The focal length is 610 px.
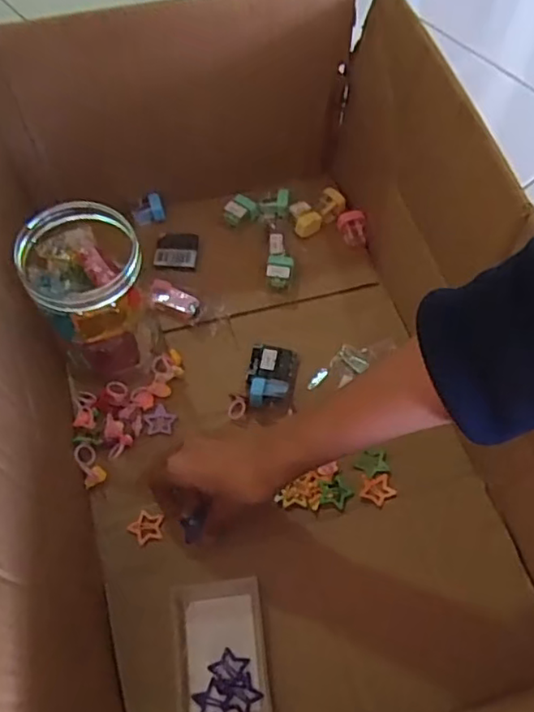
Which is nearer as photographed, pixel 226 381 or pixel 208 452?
pixel 208 452

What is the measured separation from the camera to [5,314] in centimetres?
47.6

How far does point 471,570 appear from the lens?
1.498ft

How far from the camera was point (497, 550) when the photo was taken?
463mm

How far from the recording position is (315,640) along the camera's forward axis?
16.99 inches

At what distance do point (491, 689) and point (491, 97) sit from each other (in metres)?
1.216

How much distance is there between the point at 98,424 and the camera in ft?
1.720

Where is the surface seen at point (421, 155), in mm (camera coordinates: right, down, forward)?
(131, -169, 532)

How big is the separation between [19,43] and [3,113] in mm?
58

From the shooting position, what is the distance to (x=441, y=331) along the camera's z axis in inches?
12.10

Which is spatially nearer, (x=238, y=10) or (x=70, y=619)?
(x=70, y=619)

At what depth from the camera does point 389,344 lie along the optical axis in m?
0.570

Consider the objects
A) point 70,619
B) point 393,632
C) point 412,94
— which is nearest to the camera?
point 70,619

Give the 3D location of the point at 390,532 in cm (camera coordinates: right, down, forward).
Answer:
(9.8, 14.1, 47.5)

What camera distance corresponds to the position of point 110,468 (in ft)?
1.666

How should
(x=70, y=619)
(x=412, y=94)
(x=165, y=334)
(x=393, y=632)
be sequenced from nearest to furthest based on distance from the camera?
(x=70, y=619)
(x=393, y=632)
(x=412, y=94)
(x=165, y=334)

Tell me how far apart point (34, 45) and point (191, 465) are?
34.5cm

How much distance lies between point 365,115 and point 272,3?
13.2 centimetres

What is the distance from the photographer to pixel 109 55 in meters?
0.531

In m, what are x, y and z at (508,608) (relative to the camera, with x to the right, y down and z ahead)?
(0.180, 0.188, 0.439)

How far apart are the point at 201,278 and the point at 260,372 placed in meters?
0.120

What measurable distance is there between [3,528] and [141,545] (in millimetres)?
162

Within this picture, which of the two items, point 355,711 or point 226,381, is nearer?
point 355,711
